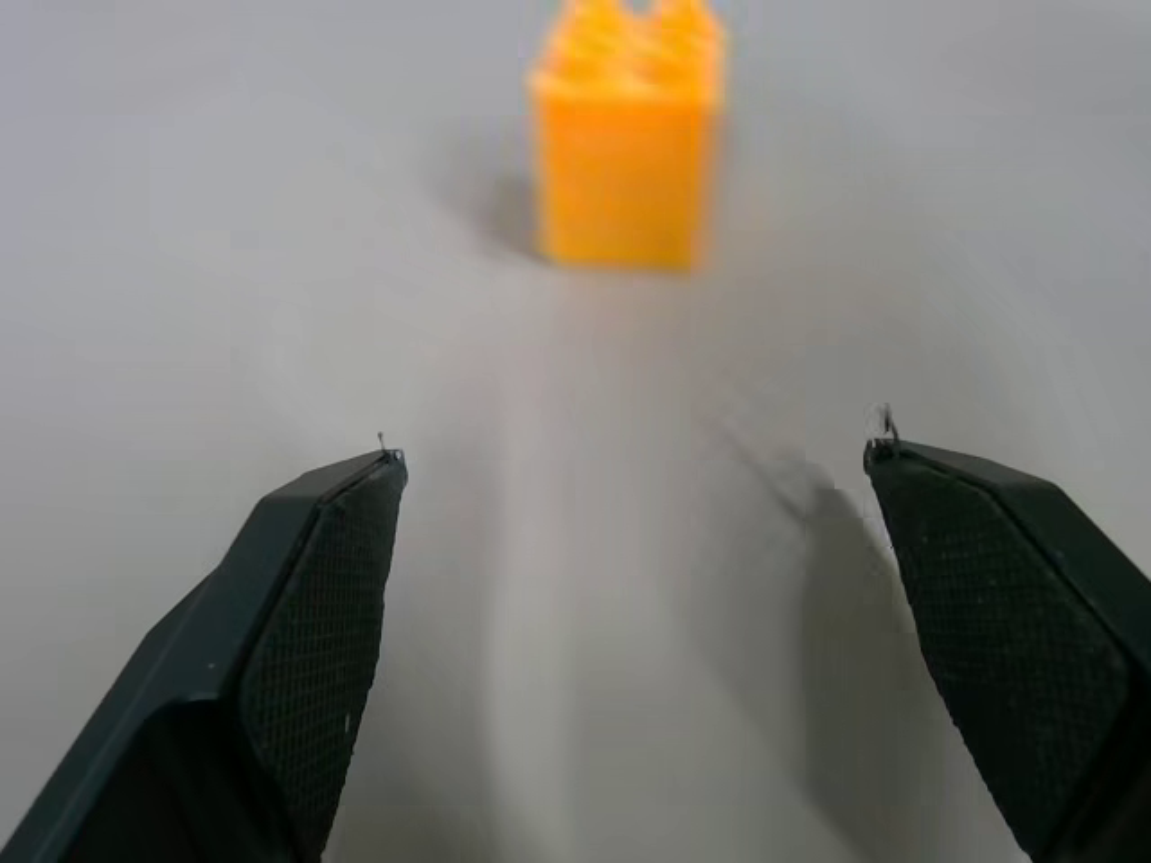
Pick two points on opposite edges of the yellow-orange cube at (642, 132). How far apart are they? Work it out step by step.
True size ≈ 3.1 cm
Endpoints: (534, 127), (716, 136)
Apparent size = sqrt((716 - 534)^2 + (136 - 127)^2) = 182 px
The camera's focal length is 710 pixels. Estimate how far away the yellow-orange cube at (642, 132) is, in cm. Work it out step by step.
Distance from the camera = focal length * true size / apparent size = 710 * 3.1 / 182 = 12.1 cm
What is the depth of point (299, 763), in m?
0.064
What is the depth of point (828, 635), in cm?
9.8
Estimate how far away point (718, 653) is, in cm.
9.7
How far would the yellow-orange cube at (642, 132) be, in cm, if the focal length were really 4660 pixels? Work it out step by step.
Distance from the camera = focal length * true size / apparent size = 4660 * 3.1 / 182 = 79.4 cm
